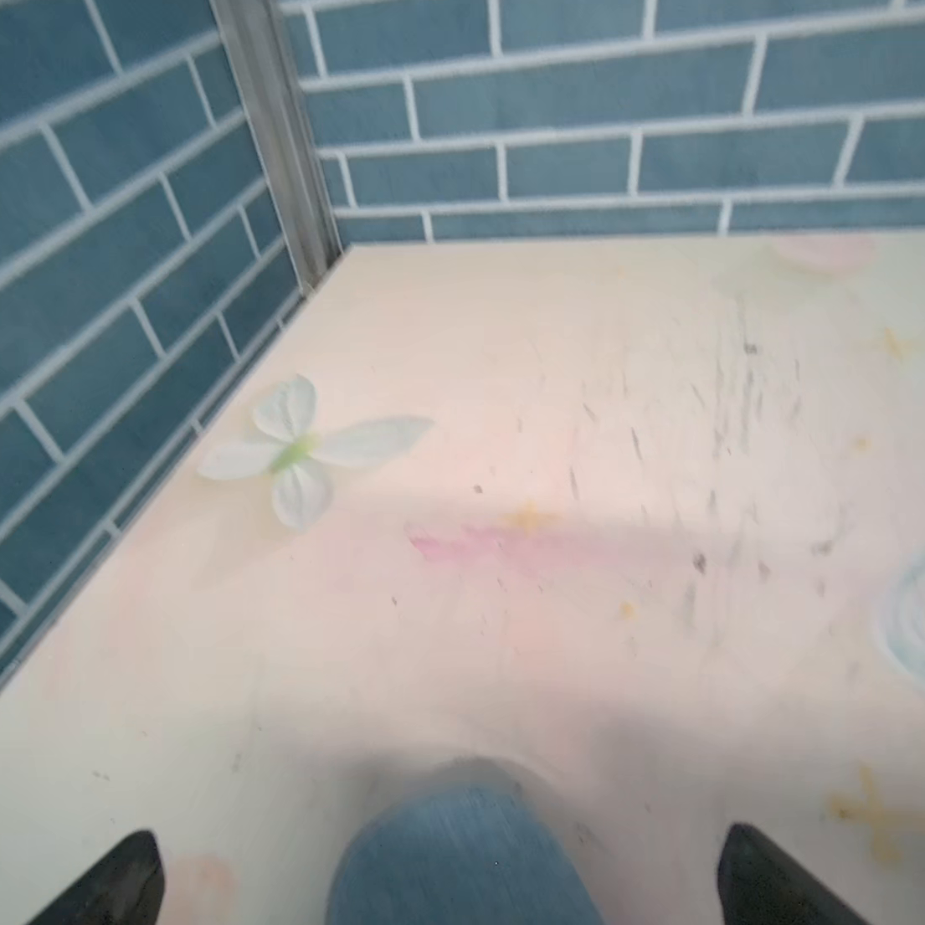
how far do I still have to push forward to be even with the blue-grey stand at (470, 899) 0.6 in
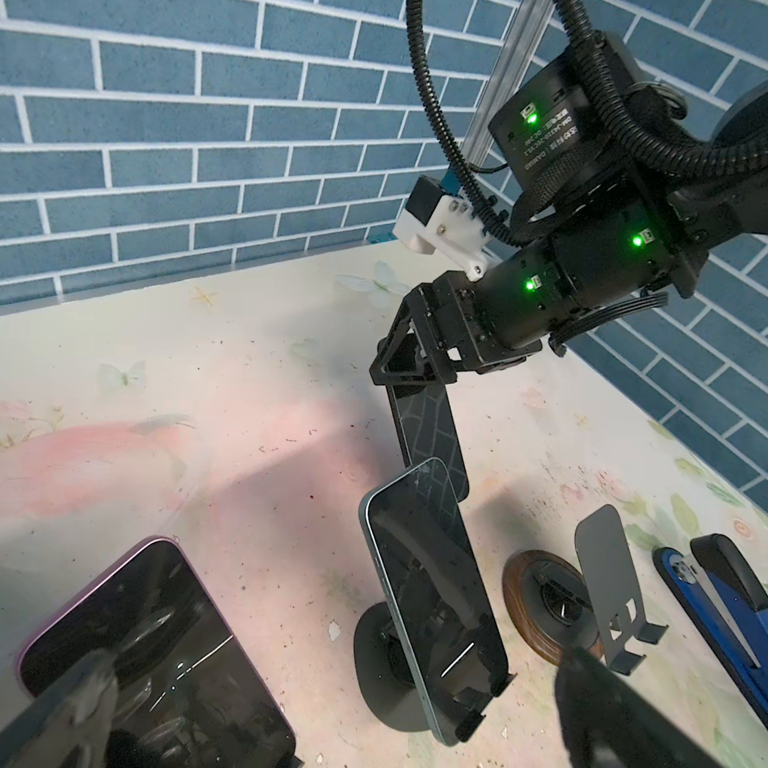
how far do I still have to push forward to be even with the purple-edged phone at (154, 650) 2.8 in
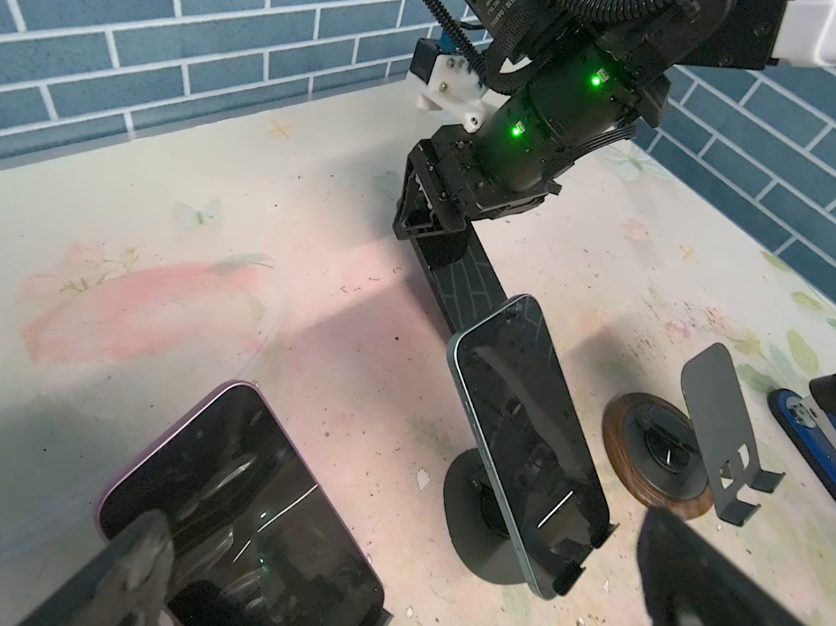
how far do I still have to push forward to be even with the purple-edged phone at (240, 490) 3.1 in
